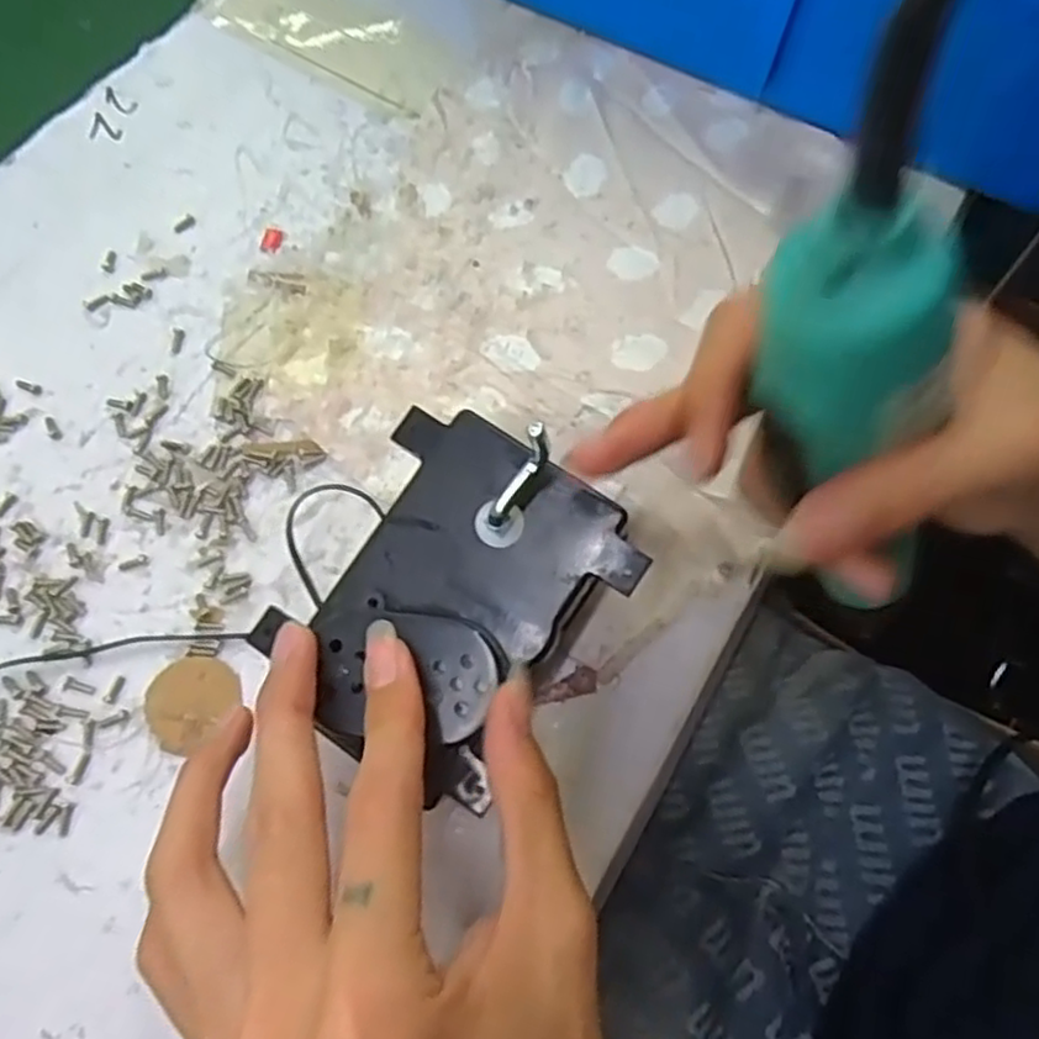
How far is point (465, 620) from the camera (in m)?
0.214
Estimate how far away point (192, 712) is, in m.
0.255
